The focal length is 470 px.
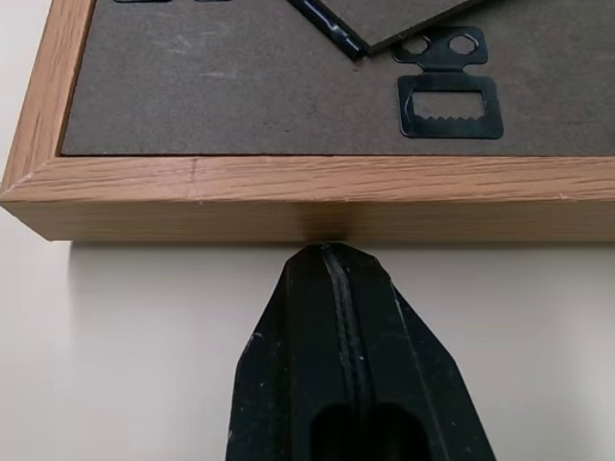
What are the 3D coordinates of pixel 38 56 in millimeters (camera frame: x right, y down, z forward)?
(-55, -35, 91)

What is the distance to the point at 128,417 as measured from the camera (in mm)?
89

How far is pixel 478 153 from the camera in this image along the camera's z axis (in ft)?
0.292

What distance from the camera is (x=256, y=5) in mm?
101

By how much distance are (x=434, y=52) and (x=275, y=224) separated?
4.9 centimetres

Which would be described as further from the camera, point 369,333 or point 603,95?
point 603,95

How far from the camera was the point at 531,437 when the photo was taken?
0.091m

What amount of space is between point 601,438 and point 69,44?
12.9 centimetres

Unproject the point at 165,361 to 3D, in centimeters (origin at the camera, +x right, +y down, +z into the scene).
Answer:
(-2.8, 2.6, 9.3)

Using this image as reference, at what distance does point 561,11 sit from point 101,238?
111 mm

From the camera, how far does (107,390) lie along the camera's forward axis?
0.090 meters

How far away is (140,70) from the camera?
9.3 cm

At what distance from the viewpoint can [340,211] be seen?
0.085 meters

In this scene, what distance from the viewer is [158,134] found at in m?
0.087

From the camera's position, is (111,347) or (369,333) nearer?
(369,333)

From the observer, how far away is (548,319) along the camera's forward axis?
0.100 meters

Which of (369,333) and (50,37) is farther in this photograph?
(50,37)

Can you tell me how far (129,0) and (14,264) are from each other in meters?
0.063

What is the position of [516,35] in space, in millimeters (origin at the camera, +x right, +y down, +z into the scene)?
(44, -42, 101)

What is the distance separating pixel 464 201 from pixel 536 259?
33 millimetres
